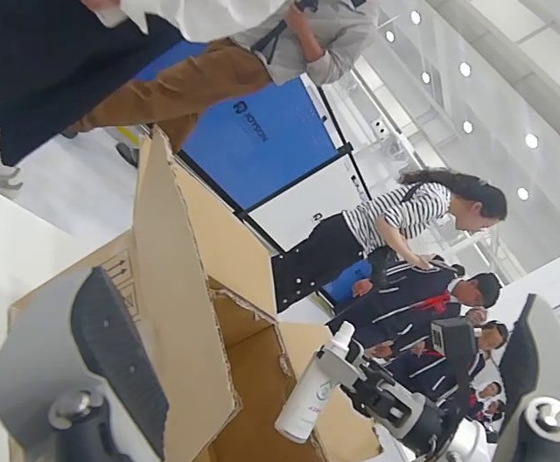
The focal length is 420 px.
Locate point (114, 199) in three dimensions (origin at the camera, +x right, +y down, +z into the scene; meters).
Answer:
(-0.822, -0.157, 2.174)

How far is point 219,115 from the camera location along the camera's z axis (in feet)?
9.832

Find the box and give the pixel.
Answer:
(189, 308)

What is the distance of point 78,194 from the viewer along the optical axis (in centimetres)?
190.8

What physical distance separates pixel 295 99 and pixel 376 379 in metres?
2.919

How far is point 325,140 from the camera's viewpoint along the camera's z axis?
3.531m

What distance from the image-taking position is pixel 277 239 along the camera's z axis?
4.346m

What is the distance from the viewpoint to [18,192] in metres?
1.568

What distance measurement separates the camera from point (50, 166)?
1834mm

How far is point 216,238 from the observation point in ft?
1.784

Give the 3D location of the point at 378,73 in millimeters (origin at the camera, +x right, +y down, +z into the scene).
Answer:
(1515, -2408, 6573)

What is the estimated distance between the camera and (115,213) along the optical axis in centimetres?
210.9
